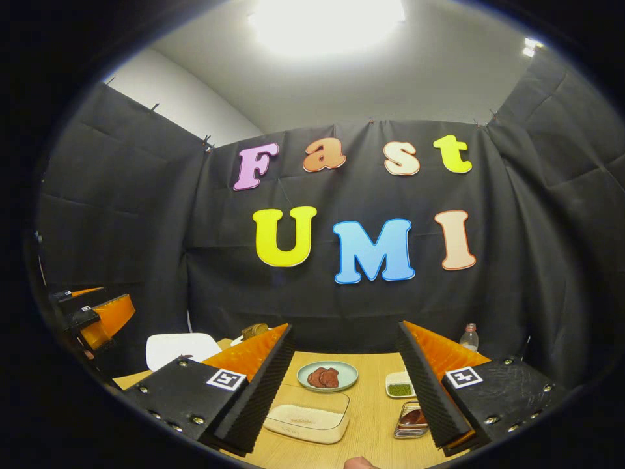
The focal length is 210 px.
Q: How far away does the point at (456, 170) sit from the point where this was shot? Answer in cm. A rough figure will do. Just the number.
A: 86
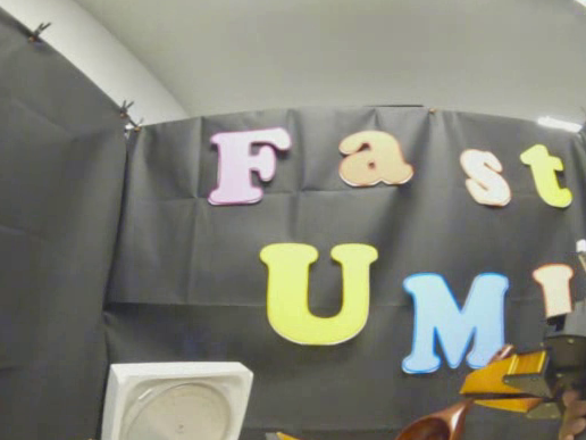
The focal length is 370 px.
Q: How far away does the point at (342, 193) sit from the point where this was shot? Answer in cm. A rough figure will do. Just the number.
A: 121
